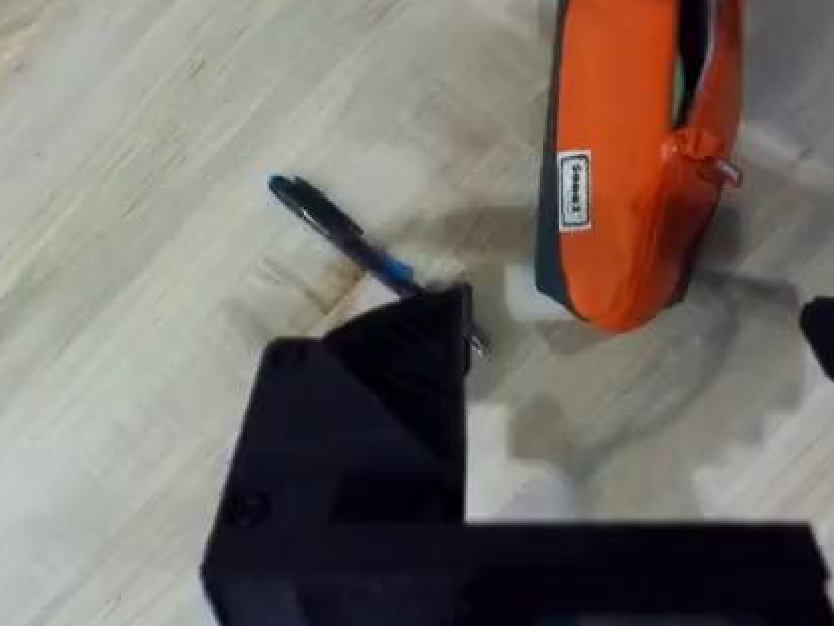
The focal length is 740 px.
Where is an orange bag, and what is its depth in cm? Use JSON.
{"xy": [646, 90], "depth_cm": 30.2}
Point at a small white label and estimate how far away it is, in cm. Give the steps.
Pixel: (573, 161)
Edge pixels: (573, 150), (573, 229)
Size in pixels = 229 - 150 = 79 px
True size ≈ 3.7 cm
Distance from the camera = focal length · true size / size in pixels = 740 · 3.7 / 79 = 34.7 cm
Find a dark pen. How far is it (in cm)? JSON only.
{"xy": [296, 191], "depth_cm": 39.4}
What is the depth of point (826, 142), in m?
0.382
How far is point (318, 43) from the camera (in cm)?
40.2
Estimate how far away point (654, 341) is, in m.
0.384
